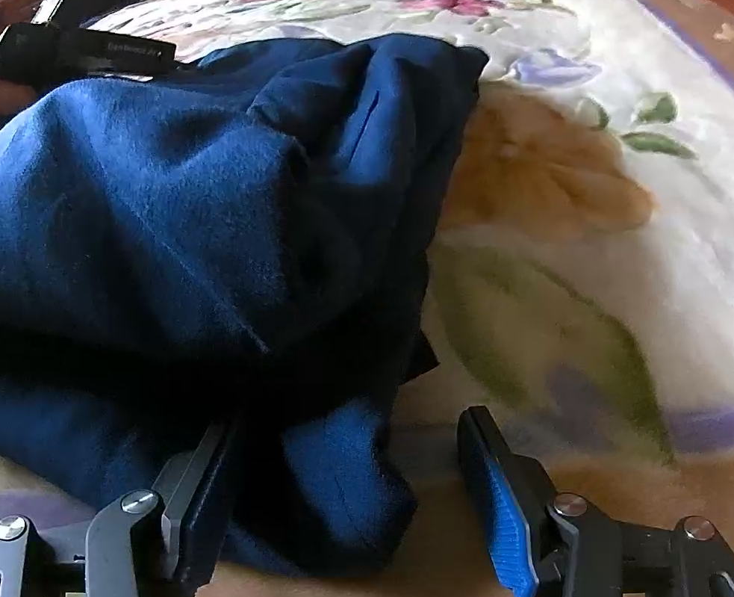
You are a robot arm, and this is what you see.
- Which lies at the greater depth: the spot at (340, 475) or the blanket at (621, 250)?
1) the blanket at (621, 250)
2) the spot at (340, 475)
- 1) the blanket at (621, 250)
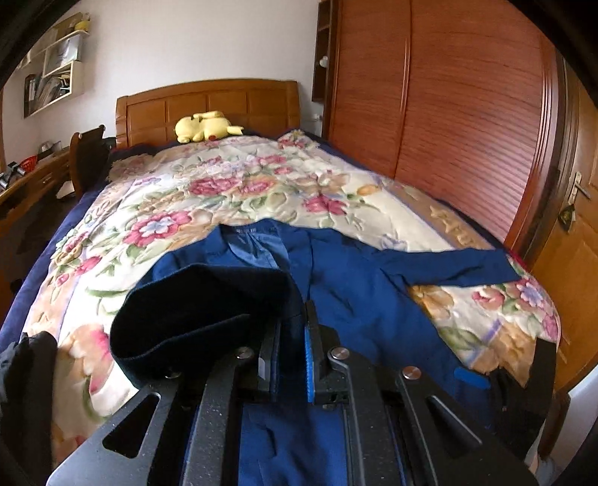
- Which lies at the greater depth: the spot at (127, 234) or the spot at (195, 168)?
1) the spot at (195, 168)
2) the spot at (127, 234)
- 1) the spot at (195, 168)
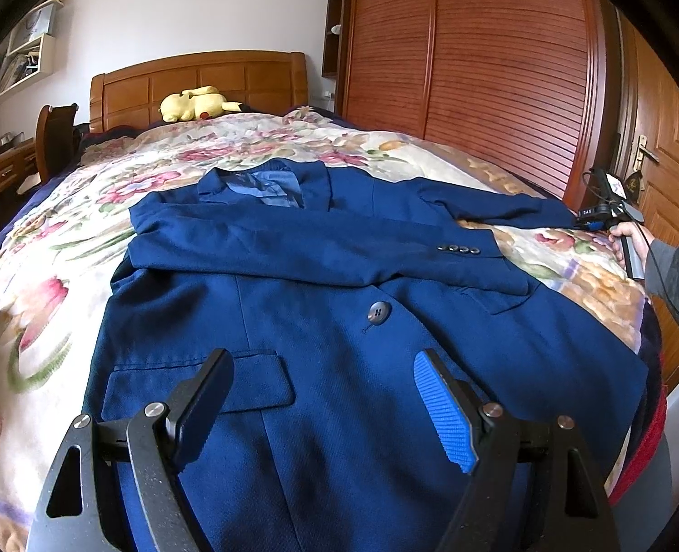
- Which lies at the greater depth: the louvred wardrobe at (490, 67) or the blue jacket at (331, 294)?
1) the blue jacket
2) the louvred wardrobe
- 2) the louvred wardrobe
